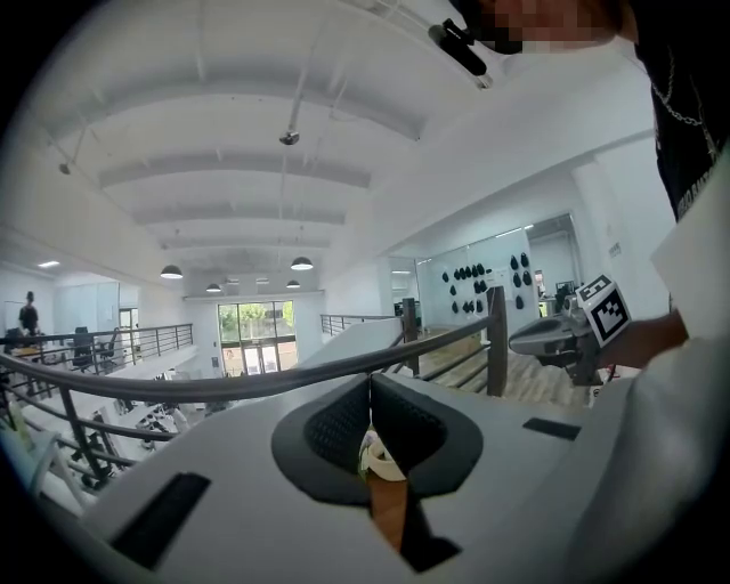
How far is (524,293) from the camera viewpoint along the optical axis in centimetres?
248.5

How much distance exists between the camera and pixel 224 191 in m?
2.62

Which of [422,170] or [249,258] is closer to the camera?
[422,170]

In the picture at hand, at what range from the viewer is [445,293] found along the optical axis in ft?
13.32

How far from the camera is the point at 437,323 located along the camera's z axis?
4.30 metres

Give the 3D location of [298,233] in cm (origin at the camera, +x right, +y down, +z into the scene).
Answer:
(-206.2, -174.7, 486.4)

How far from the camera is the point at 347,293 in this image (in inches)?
195.59

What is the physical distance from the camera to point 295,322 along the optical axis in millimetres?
6332

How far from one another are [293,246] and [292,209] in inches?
56.97

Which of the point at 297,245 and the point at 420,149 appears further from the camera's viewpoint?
the point at 297,245

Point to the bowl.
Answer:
(386, 460)

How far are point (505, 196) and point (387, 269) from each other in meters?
2.62

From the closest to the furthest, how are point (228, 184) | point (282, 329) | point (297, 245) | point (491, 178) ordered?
point (491, 178)
point (228, 184)
point (297, 245)
point (282, 329)

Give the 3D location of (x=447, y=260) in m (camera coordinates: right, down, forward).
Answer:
(1.984, -0.741, 3.949)

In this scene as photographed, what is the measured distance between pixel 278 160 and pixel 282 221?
1.89 metres

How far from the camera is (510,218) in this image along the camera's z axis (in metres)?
2.12

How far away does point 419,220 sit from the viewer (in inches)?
91.97

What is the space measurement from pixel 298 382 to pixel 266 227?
4.87 meters
